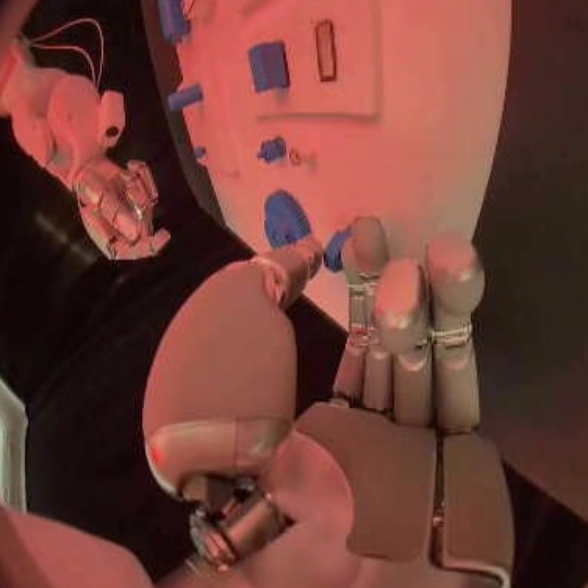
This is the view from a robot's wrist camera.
Estimate the camera's range to point (502, 276). (in inches) Format: JSON
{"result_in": 2.6}

Camera-to-point (318, 132) range? (in inches) Format: JSON
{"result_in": 4.2}

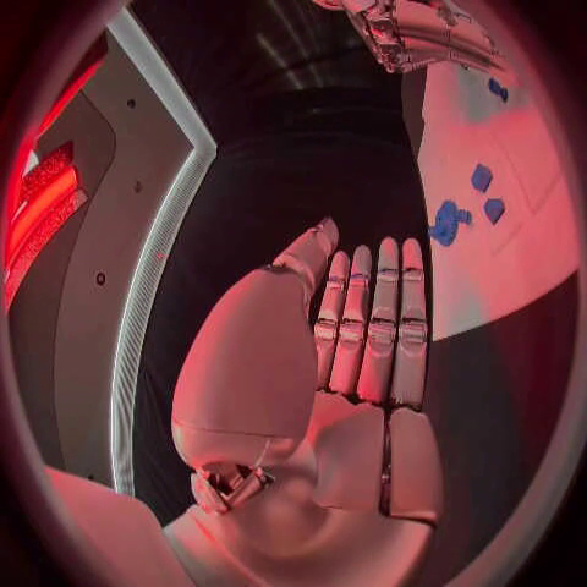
Estimate the camera's range to point (170, 343). (in inches) Format: JSON
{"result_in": 35.3}

Camera-to-point (306, 137) range? (in inches) Format: JSON
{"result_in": 41.9}

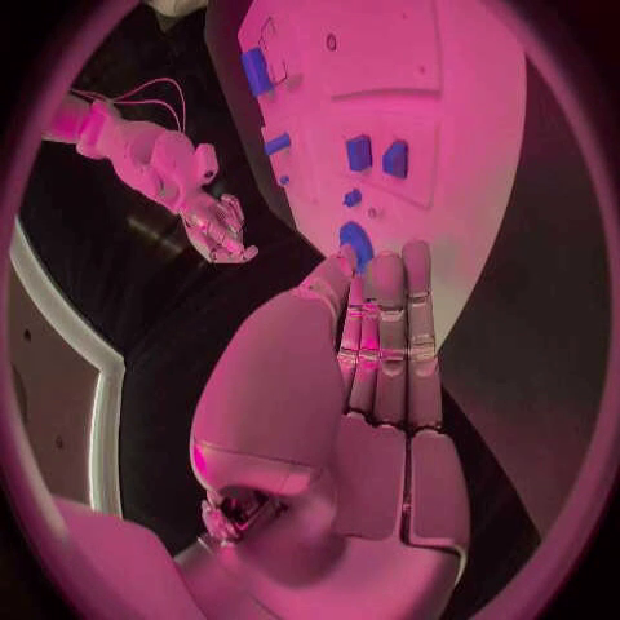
Estimate the camera's range to point (455, 371). (in inches) Format: JSON
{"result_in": 6.3}

Camera-to-point (213, 333) range? (in inches) Format: JSON
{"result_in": 35.2}

